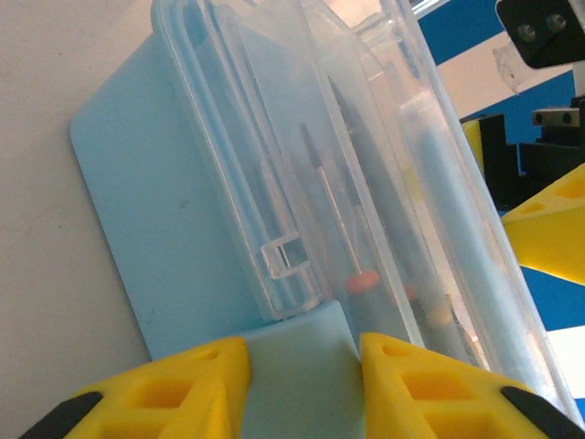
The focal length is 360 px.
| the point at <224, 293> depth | 10.4 cm |
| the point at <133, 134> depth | 11.5 cm |
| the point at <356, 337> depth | 10.5 cm |
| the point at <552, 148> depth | 19.7 cm |
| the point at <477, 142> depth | 22.1 cm |
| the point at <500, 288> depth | 11.3 cm |
